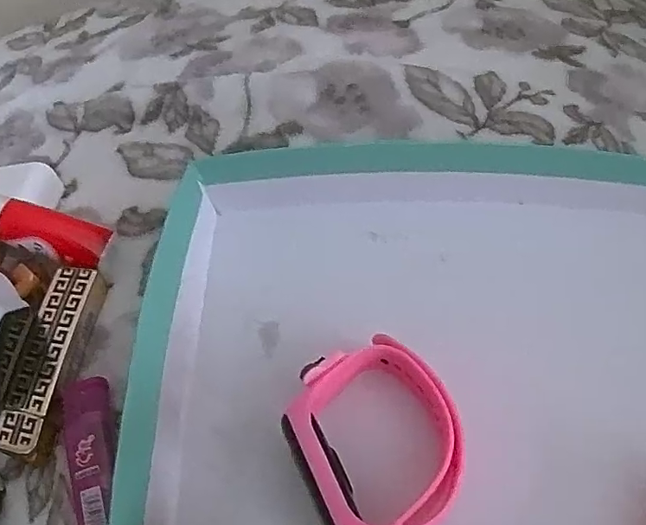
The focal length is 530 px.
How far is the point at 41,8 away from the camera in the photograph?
43.1cm

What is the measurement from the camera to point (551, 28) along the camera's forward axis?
0.982 ft

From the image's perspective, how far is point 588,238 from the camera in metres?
0.198

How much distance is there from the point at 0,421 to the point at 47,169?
12.9 cm

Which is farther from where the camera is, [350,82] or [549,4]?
[549,4]

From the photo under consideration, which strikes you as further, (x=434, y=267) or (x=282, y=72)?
(x=282, y=72)

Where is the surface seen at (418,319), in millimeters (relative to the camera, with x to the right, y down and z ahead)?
(33, 19, 184)

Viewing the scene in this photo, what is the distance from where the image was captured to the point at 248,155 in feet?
0.663

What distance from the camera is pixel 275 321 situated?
7.52 inches

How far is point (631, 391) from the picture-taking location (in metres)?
0.160

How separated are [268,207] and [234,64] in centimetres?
12.7

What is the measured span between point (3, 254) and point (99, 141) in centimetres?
9.5

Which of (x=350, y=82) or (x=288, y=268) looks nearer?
(x=288, y=268)

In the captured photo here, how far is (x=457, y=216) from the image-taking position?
0.686ft

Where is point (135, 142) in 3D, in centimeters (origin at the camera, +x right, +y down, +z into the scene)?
(-9.8, -6.9, 27.1)

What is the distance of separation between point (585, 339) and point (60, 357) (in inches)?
7.62

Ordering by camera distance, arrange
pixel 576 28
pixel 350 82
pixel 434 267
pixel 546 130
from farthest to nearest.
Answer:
1. pixel 576 28
2. pixel 350 82
3. pixel 546 130
4. pixel 434 267

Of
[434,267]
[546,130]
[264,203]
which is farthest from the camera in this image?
[546,130]

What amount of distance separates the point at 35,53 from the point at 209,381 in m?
0.361

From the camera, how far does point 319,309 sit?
191mm

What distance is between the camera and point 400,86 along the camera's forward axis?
0.265 metres

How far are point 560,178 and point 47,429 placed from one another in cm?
22.0

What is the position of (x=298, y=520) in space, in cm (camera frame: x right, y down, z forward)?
(-0.7, 7.8, 14.8)
